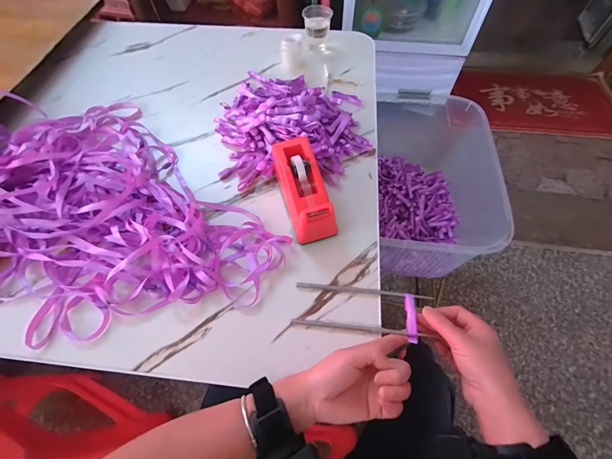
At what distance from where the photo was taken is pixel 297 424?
0.936 feet

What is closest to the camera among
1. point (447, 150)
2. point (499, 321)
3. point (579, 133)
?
point (447, 150)

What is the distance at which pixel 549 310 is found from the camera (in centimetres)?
110.0

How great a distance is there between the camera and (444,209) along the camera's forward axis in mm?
811

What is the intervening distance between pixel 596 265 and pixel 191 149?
1.638 m

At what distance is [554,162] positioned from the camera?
152.8 centimetres

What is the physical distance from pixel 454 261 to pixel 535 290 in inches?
28.73

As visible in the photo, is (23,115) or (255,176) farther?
(23,115)

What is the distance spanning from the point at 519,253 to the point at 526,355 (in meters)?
0.427

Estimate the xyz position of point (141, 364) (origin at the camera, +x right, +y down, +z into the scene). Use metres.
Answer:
(-0.201, 0.166, 0.346)

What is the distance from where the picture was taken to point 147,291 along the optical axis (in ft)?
1.272

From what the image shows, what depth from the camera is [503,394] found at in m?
0.267

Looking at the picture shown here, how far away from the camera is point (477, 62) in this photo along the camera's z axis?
1940 mm

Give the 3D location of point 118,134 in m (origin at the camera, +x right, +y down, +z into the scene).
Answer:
(-0.344, -0.175, 0.519)

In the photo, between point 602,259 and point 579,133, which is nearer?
point 602,259

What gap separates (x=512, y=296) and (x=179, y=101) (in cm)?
132.5

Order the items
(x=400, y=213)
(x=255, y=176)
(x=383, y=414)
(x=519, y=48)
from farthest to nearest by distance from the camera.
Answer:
1. (x=519, y=48)
2. (x=400, y=213)
3. (x=255, y=176)
4. (x=383, y=414)

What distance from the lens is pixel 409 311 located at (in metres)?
0.362

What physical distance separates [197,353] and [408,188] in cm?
74.1

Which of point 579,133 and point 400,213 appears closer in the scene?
point 400,213

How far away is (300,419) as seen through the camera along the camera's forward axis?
0.940ft

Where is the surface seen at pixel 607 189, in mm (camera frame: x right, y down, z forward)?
(1507, -201, 1411)

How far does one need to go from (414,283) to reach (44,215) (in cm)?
113.8
